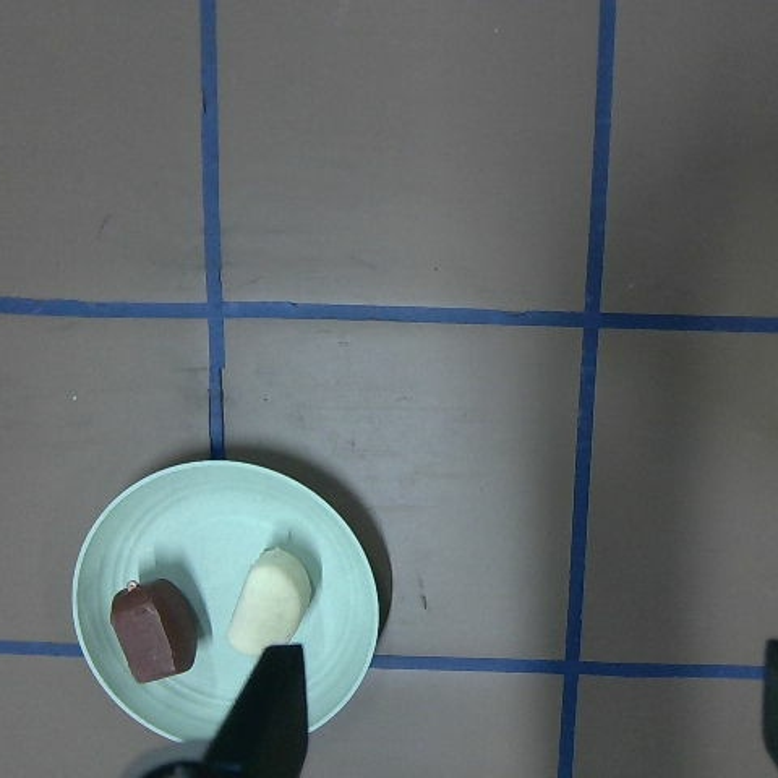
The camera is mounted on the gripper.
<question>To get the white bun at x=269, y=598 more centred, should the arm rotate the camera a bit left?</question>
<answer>Yes.</answer>
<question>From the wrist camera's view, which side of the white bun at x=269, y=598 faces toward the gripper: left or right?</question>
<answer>Right.</answer>
